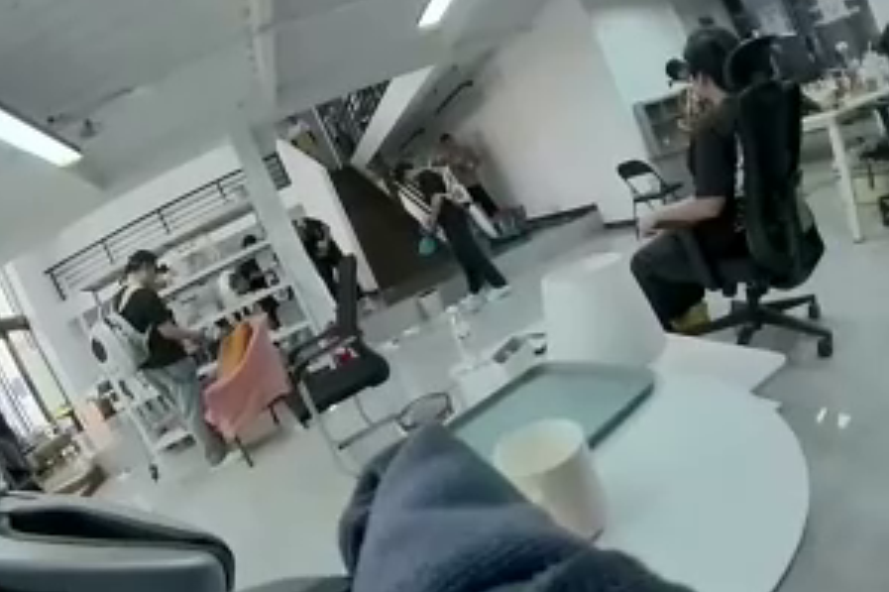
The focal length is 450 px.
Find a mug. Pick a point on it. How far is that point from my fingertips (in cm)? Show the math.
Where the fingertips would meet: at (352, 566), depth ~ 10.7 cm
Mug: at (545, 477), depth ~ 34.4 cm
Ahead = object depth - fingertip depth = 34.4 - 10.7 = 23.7 cm
Right of the fingertips ~ 14.0 cm
Down from the fingertips ~ 4.6 cm
Straight-line distance = sqrt(ahead**2 + right**2 + down**2) = sqrt(23.7**2 + 14.0**2 + 4.6**2) = 27.9 cm
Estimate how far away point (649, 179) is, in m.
3.862
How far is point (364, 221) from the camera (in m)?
5.591
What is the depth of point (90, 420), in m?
4.070
